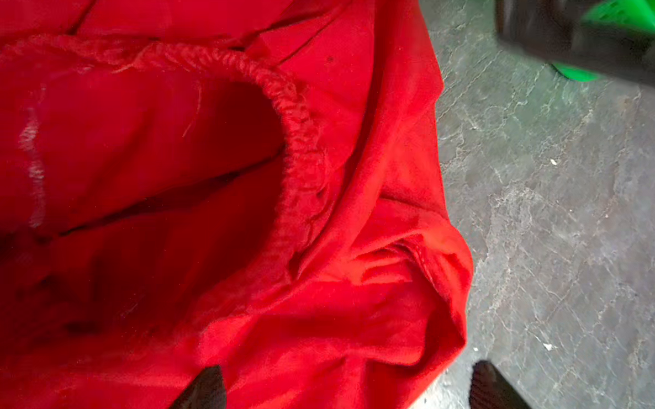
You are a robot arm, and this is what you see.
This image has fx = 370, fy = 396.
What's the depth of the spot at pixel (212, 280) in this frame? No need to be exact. about 18 centimeters
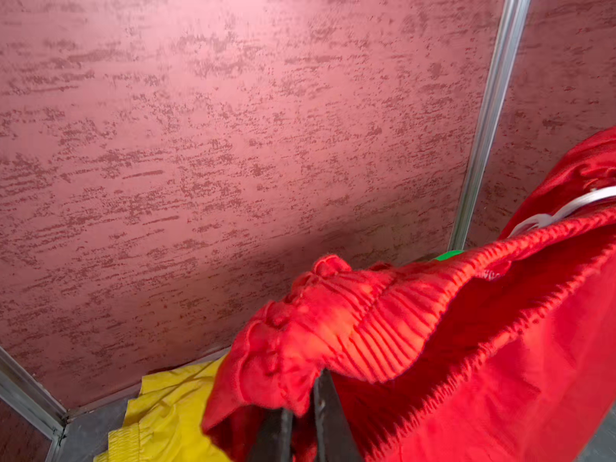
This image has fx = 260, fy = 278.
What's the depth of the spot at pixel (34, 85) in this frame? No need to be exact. about 35 centimeters
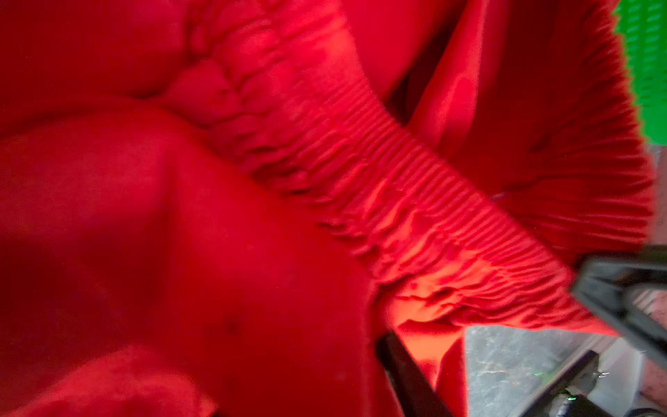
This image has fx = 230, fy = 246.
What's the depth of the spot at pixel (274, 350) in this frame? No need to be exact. about 8 centimeters
